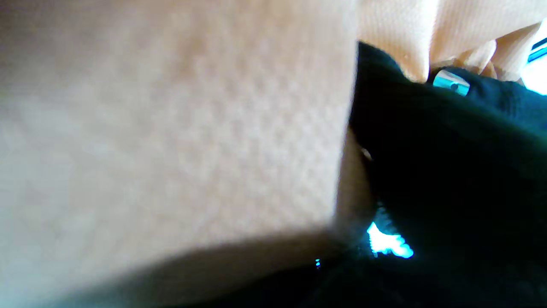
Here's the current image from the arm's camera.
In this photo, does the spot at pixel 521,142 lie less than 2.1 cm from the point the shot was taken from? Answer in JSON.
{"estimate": false}
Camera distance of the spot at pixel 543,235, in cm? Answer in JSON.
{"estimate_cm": 4.4}
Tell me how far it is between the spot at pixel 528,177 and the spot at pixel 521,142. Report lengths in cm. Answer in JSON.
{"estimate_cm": 0.8}
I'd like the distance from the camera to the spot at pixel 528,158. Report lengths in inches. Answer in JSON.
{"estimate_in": 1.9}
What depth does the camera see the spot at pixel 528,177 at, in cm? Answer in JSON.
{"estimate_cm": 4.8}
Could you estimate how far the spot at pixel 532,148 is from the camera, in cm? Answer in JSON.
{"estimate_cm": 4.9}
